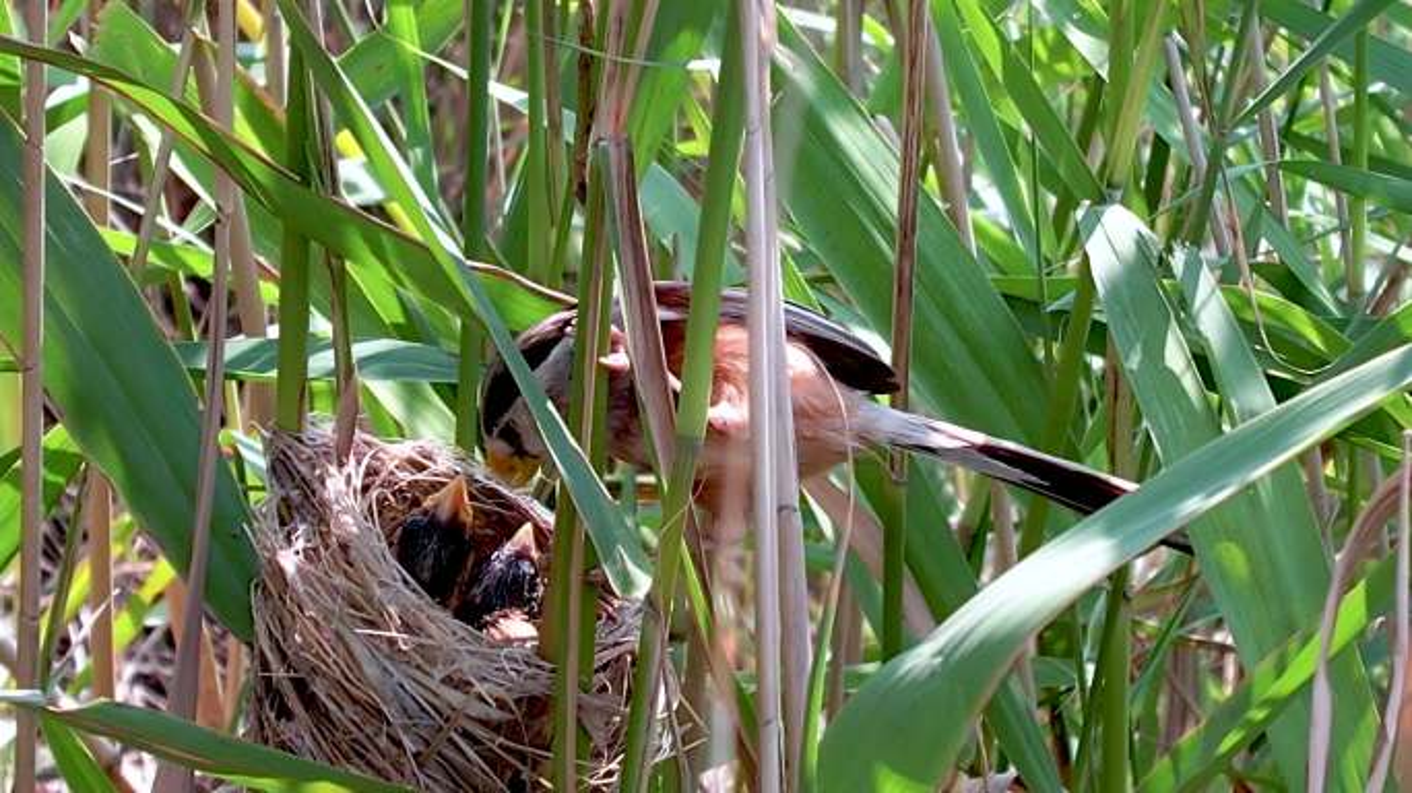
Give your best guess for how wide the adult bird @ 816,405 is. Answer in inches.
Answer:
Roughly 1.9in.
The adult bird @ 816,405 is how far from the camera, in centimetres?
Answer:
Somewhere near 70.5cm.
